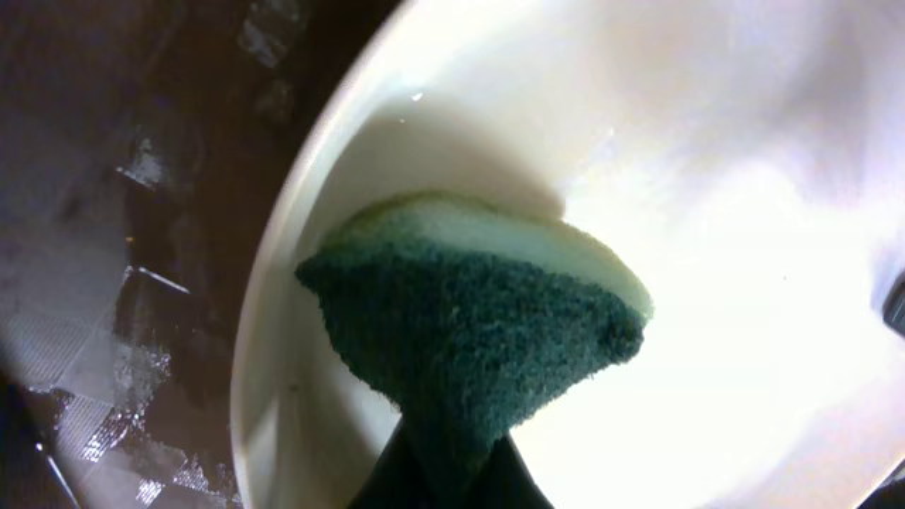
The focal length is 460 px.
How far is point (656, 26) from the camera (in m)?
0.078
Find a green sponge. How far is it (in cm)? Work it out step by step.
Location: (485, 306)
Endpoints: (386, 202), (549, 401)
Span in pixels = √((549 - 386)² + (401 - 202)²) = 257 px
Physical span ≈ 4.2 cm
Distance from the camera = focal length × physical span / span in pixels = 460 × 4.2 / 257 = 7.5 cm
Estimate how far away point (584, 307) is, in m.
0.073
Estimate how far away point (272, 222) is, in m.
0.070
